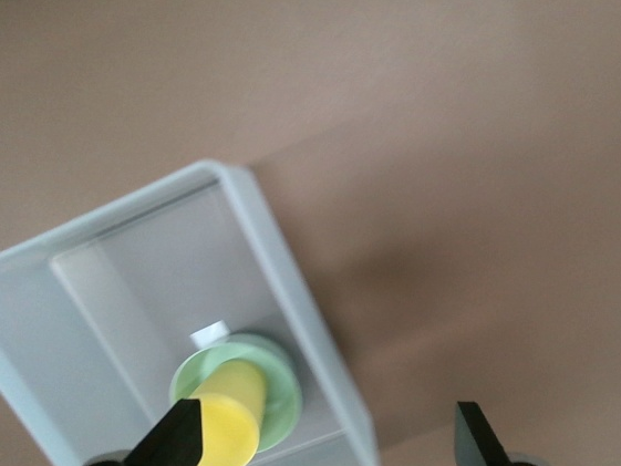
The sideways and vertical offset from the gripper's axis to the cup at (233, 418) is 3.1 inches left and 2.9 inches down.
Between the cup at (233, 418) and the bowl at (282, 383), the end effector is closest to the cup.
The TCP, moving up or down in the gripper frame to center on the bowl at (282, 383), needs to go 3.4 inches down.
